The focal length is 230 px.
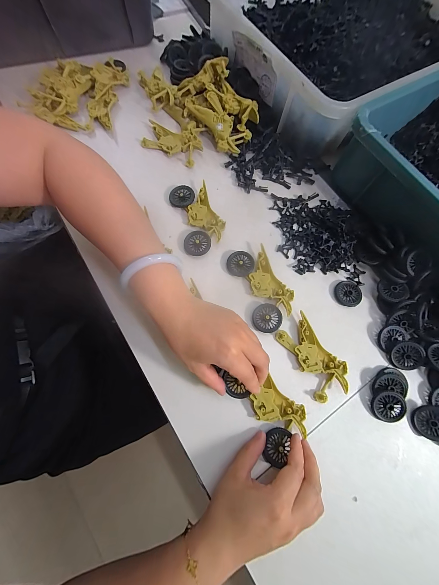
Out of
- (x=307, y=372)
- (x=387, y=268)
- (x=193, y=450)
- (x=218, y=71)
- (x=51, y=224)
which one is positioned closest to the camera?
(x=193, y=450)

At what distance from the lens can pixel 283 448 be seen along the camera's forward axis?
0.25m

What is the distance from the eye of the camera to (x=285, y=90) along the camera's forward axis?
35.2 centimetres

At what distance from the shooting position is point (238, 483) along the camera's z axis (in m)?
0.21

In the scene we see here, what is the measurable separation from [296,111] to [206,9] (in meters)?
0.41

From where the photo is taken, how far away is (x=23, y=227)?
1.318 ft

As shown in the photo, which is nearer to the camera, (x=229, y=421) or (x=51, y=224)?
(x=229, y=421)

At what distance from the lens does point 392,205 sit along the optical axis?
318 mm

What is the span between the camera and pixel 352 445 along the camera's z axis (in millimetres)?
266

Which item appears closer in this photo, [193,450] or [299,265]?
[193,450]

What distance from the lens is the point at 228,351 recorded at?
0.655 feet

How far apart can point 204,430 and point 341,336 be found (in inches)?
8.46

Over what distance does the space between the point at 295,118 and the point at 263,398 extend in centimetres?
41.5

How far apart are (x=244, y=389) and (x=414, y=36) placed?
687 mm

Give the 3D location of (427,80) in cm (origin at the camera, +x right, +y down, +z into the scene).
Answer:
(30.2, -30.9, 33.7)

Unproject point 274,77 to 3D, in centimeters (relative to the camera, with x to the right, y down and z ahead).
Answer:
(8.5, -33.1, 35.6)

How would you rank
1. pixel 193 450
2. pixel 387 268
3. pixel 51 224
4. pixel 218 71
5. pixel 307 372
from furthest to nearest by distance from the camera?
pixel 51 224 > pixel 218 71 > pixel 387 268 > pixel 307 372 > pixel 193 450

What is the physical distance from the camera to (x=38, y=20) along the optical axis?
0.37 meters

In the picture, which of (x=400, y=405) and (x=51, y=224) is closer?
(x=400, y=405)

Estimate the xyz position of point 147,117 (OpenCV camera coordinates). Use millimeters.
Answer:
(-126, -305, 402)

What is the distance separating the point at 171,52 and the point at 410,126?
0.46 meters

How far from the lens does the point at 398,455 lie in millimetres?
265

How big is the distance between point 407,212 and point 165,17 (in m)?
0.65
